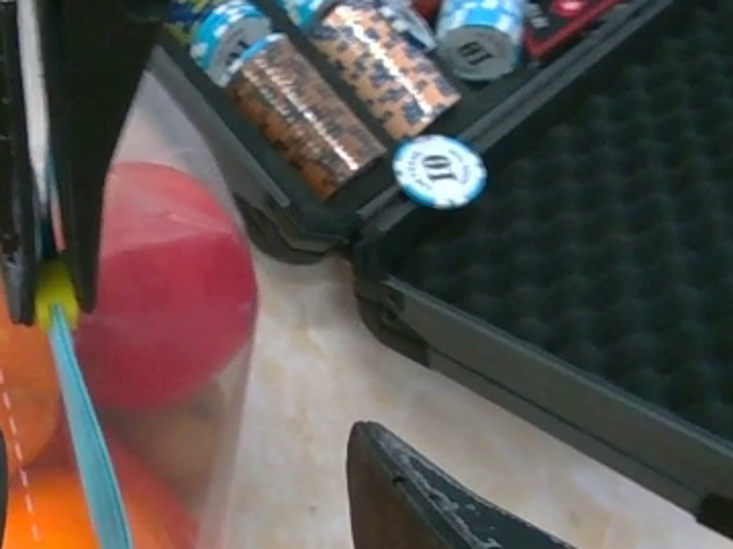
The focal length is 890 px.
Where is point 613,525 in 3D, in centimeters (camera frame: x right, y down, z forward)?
(11.9, 12.4, 45.6)

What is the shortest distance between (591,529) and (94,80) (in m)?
0.387

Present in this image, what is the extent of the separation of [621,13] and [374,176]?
181 millimetres

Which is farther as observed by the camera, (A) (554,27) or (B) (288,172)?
(A) (554,27)

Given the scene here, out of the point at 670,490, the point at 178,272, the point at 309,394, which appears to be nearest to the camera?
the point at 178,272

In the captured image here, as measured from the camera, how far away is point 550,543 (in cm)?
10.1

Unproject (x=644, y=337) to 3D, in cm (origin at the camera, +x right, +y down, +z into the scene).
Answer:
(10.4, 2.5, 36.4)

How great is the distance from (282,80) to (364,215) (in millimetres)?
69

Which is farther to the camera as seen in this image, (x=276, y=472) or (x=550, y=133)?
(x=550, y=133)

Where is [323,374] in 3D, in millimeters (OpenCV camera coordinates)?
(-21, 48, 423)

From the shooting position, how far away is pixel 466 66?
0.453 metres

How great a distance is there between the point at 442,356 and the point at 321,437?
0.079m

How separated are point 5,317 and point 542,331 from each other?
9.28 inches

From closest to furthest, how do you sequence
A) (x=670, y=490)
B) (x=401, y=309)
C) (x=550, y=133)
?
(x=670, y=490), (x=401, y=309), (x=550, y=133)

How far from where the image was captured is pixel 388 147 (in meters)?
0.416

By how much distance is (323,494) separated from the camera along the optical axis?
15.83 inches

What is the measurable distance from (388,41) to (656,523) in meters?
0.271

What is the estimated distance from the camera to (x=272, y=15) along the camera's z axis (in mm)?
412

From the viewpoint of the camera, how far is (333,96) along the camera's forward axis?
0.399 meters

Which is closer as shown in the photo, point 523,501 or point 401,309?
point 401,309

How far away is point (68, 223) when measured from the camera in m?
0.152

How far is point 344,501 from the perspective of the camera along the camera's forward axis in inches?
15.95

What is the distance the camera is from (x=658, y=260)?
1.301 ft
